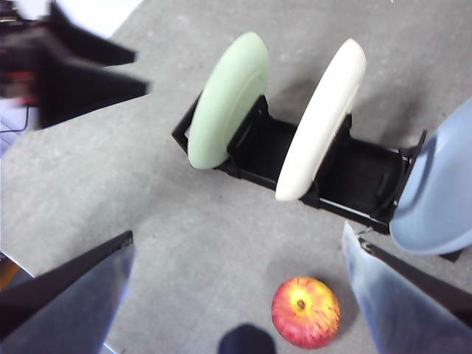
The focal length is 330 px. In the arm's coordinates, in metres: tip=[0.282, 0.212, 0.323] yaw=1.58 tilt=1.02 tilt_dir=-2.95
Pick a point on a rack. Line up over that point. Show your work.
Rack: at (361, 174)
Spot straight below the gripper: (310, 346)
Offset right in the image ≈ 0.091 m
Offset up in the image ≈ 0.217 m
Image right, in the arm's axes = (cos(yaw), sin(yaw)) = (cos(1.58), sin(1.58)) = (-0.009, 1.000)
Image up, in the arm's axes = (-sin(yaw), cos(yaw)) = (-1.000, -0.009)
Move = offset right × image right + offset up × image up = 0.091 × (-0.009, 1.000) + 0.217 × (-1.000, -0.009) = (-0.218, 0.089) m
Target = tip + move = (0.282, 0.212) + (-0.218, 0.089) = (0.064, 0.301) m
Length of the move = √((-0.218)² + 0.089²) = 0.235 m
Lined up to begin with (within 0.02 m)? 0.235 ≥ 0.02, so no
